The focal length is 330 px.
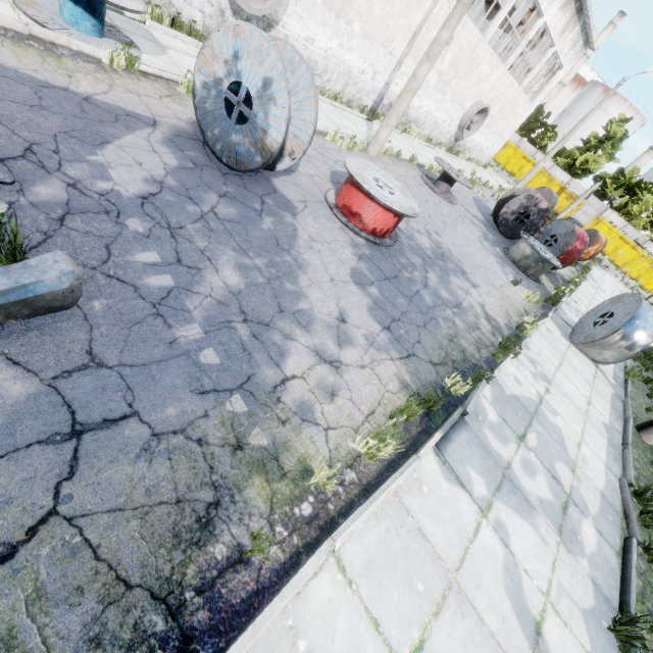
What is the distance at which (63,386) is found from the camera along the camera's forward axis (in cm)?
261

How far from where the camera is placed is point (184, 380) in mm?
3145

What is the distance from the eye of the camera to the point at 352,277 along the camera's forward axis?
5957mm

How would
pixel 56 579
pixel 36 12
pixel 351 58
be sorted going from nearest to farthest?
1. pixel 56 579
2. pixel 36 12
3. pixel 351 58

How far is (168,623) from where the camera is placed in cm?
209

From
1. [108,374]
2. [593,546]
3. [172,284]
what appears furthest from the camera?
[593,546]

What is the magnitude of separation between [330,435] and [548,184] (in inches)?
1843

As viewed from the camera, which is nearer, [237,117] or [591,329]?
[237,117]

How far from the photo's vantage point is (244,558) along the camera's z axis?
8.23 ft

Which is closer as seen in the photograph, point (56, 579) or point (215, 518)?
point (56, 579)

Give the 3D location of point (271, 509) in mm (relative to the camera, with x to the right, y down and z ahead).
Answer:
(-472, 1584, 2824)

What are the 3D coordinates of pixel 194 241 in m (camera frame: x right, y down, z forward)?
(-1.79, -1.15, 4.42)

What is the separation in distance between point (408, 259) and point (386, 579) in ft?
20.9

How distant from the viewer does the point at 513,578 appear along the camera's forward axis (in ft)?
12.0

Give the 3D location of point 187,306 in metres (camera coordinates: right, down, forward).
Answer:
(-1.58, -0.23, 3.69)

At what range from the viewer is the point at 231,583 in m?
2.38

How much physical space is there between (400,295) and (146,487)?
5221 millimetres

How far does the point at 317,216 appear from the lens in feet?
22.2

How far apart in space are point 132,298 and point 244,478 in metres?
2.15

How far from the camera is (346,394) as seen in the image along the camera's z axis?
409 centimetres

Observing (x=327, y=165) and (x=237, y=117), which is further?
(x=327, y=165)

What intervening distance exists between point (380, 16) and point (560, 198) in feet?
116

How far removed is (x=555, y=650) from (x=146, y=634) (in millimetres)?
3996
